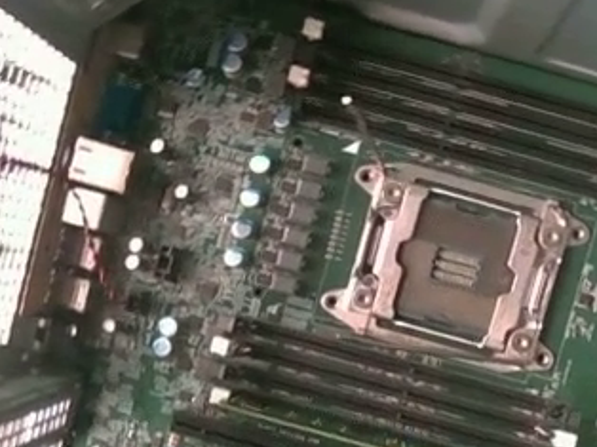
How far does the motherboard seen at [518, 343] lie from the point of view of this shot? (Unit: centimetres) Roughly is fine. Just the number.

31

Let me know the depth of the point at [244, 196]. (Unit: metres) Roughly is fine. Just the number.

0.32

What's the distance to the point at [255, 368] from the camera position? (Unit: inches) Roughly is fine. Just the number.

13

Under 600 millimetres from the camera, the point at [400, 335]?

yes

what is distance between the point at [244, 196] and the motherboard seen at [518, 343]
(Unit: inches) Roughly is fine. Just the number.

5

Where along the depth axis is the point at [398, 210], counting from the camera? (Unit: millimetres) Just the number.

322

